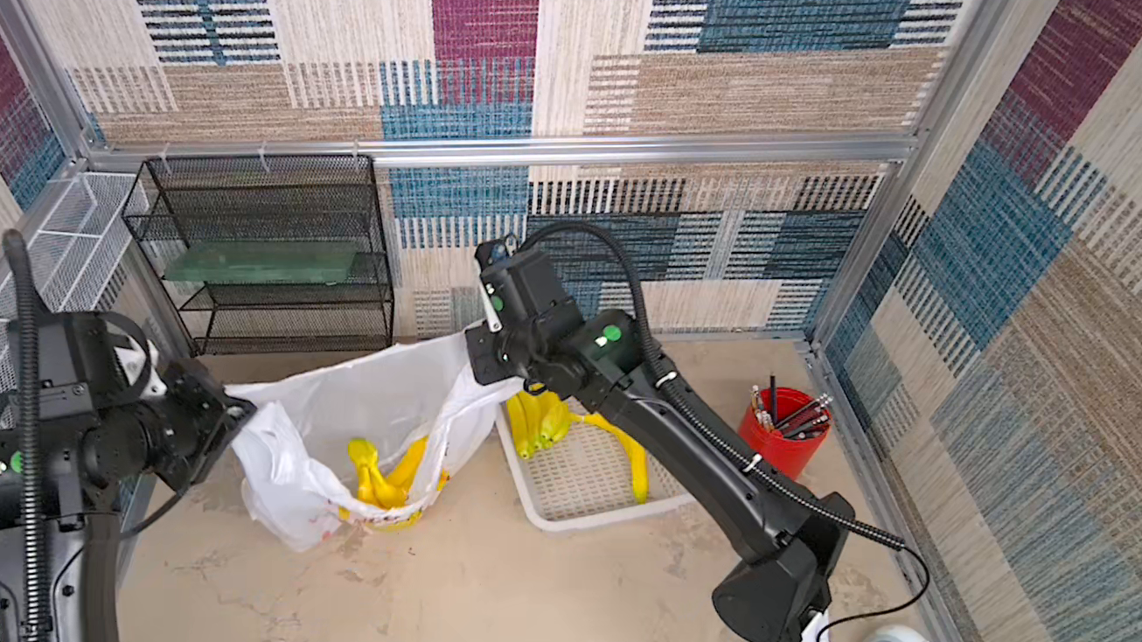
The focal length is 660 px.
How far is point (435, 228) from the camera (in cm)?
109.5
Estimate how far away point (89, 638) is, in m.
0.387
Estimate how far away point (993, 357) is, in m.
0.857
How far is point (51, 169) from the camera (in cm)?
90.7
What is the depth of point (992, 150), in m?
0.850
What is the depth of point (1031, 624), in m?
0.813
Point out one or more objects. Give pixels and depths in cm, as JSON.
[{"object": "green board on shelf", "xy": [199, 261], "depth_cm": 100.5}, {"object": "black wire shelf rack", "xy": [295, 245], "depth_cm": 110.1}]
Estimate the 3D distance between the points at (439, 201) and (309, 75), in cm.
26.2
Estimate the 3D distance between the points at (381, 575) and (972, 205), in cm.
94.7
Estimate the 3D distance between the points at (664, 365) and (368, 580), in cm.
57.1
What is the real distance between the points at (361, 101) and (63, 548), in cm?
73.6
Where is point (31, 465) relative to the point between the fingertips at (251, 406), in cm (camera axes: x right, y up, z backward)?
-3.9, -3.5, 26.4
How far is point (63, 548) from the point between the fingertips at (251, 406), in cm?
28.4
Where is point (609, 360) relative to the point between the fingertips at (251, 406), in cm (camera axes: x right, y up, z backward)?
33.4, 3.8, 9.9
